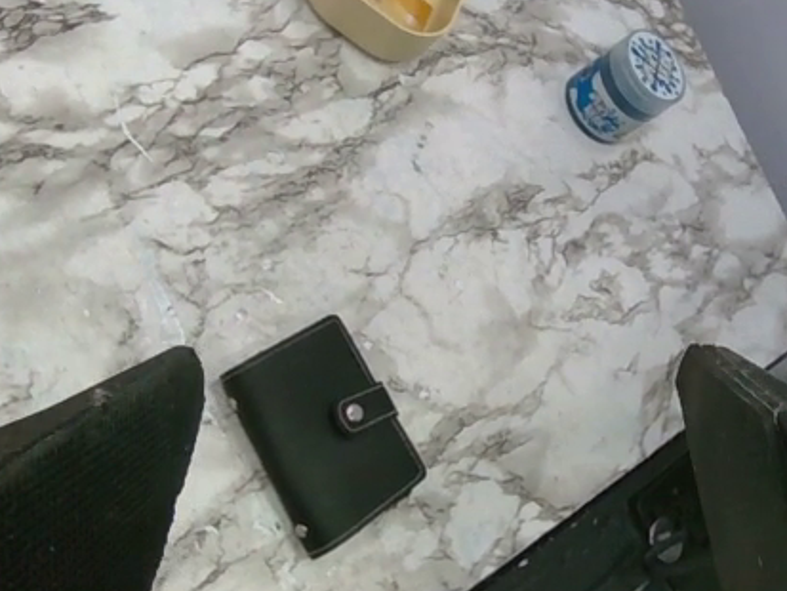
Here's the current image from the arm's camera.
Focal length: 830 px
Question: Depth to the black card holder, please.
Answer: approximately 0.43m

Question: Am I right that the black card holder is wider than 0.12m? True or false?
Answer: false

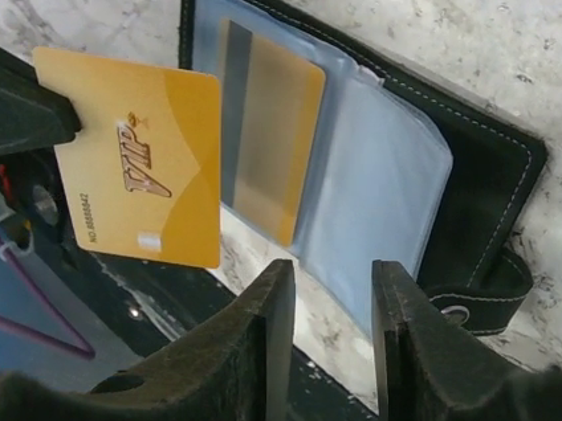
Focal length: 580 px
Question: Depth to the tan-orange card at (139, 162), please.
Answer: approximately 0.19m

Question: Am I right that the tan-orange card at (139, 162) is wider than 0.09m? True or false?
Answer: false

